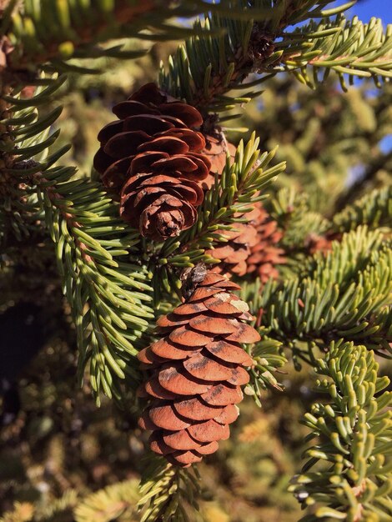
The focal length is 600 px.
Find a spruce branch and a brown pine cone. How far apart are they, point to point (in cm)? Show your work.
Spruce branch: at (219, 210), depth ~ 15.2 cm
Brown pine cone: at (196, 371), depth ~ 14.5 cm
Offset across the image ~ 4.0 cm
Depth offset = 15.2 - 14.5 = 0.7 cm
Distance = sqrt(offset across the image**2 + depth offset**2) = sqrt(4.0**2 + 0.7**2) = 4.1 cm
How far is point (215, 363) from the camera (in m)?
0.147
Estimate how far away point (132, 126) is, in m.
0.156
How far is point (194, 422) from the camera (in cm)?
14.6
